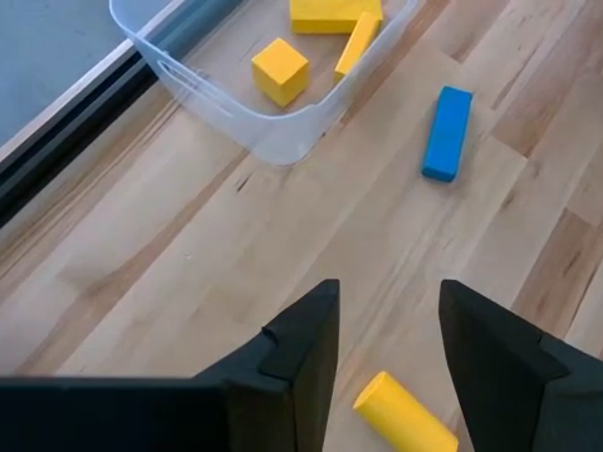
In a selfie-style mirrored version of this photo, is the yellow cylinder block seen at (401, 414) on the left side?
yes
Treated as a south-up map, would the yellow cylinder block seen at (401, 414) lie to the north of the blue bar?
yes
